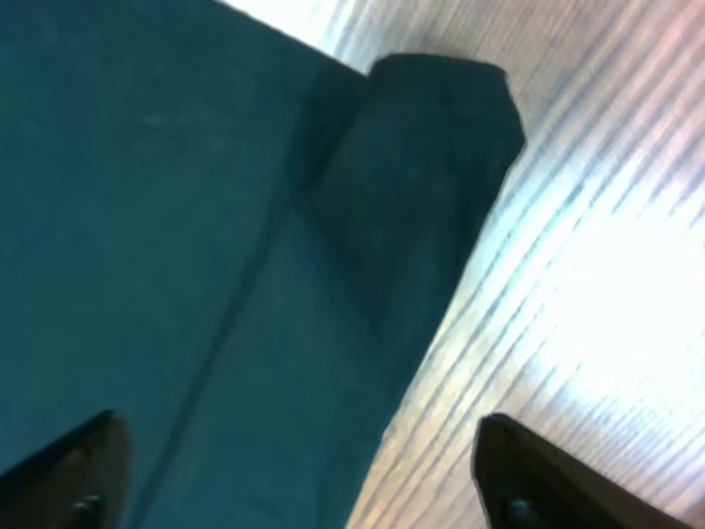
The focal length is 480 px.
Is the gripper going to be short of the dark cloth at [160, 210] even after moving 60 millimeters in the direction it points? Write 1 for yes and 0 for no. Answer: 1
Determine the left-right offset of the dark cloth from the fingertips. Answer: 67 millimeters left
